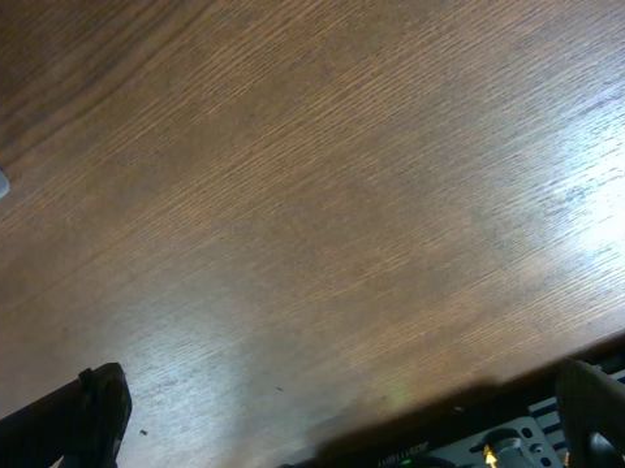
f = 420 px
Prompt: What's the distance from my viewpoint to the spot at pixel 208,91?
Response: Around 24.0 cm.

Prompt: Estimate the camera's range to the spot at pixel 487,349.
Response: Around 29.6 cm.

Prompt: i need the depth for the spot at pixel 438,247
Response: Around 26.6 cm.

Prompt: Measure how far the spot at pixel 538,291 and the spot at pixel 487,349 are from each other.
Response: Around 5.6 cm.

